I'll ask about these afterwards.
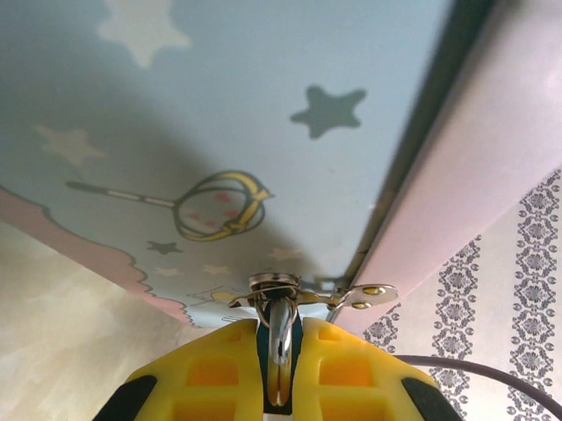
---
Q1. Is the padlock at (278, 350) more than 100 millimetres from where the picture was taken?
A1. Nope.

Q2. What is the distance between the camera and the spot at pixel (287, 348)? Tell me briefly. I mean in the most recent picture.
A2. 66 millimetres.

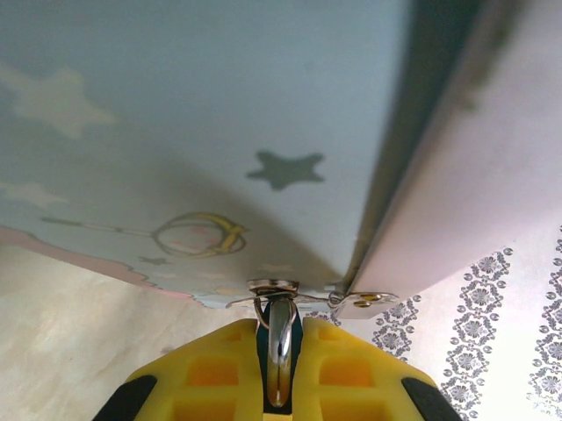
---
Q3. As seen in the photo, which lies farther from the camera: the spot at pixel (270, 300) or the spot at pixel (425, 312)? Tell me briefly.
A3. That would be the spot at pixel (425, 312).

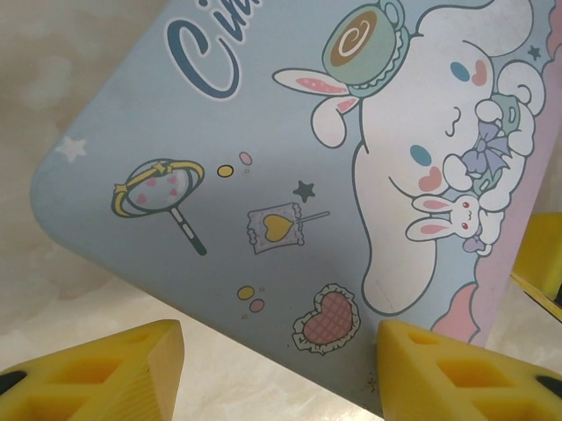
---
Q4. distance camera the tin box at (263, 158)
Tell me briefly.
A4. Approximately 87 millimetres.

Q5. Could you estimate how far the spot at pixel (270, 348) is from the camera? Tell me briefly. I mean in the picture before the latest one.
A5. 67 millimetres, roughly.

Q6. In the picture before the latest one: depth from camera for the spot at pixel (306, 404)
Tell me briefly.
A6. Roughly 58 millimetres.

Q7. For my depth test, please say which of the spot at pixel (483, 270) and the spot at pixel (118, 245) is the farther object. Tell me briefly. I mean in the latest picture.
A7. My answer is the spot at pixel (483, 270).

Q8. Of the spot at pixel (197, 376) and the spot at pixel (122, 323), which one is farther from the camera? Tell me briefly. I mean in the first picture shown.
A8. The spot at pixel (122, 323) is further away.

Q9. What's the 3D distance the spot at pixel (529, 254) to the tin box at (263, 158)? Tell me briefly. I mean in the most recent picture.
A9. About 118 millimetres.

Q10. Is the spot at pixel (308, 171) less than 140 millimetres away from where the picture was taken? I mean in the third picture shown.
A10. Yep.

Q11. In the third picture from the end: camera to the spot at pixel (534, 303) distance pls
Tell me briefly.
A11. 630 millimetres, roughly.

